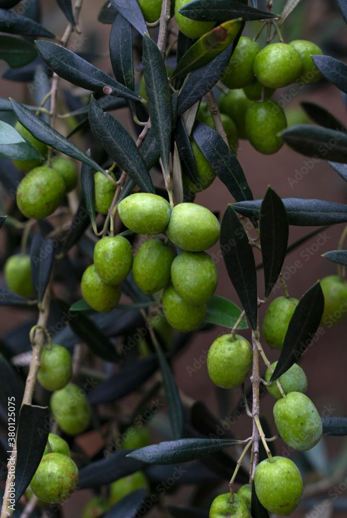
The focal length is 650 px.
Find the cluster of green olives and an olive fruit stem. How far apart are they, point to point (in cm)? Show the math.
Cluster of green olives: at (158, 259), depth ~ 26.1 cm
Olive fruit stem: at (238, 468), depth ~ 25.3 cm
Difference across the image ~ 8.7 cm
Depth difference = 26.1 - 25.3 = 0.8 cm
Distance = sqrt(difference across the image**2 + depth difference**2) = sqrt(8.7**2 + 0.8**2) = 8.7 cm
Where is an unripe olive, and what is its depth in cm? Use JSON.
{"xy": [298, 421], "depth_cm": 23.8}
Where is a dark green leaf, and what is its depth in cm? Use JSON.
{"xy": [158, 98], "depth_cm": 26.3}
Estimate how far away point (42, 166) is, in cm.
31.6
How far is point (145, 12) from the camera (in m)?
0.29
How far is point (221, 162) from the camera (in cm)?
27.0
